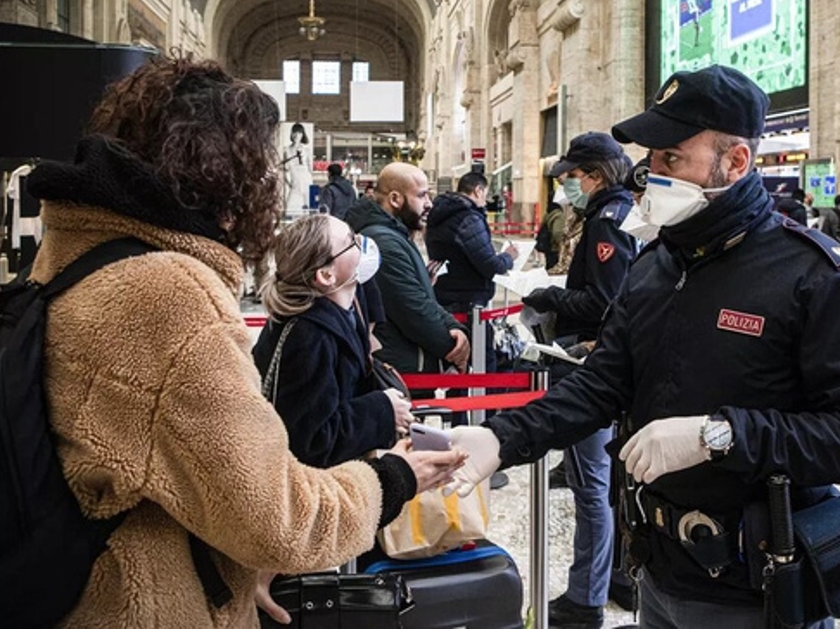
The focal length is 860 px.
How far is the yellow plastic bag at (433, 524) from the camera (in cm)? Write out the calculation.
Endpoints: (377, 536), (489, 509)
True span ~ 33.6 cm
Span in the image = sqrt((489 - 377)**2 + (536 - 509)**2) = 115 px
Depth = focal length * true span / span in the image = 860 * 33.6 / 115 = 251.3 cm
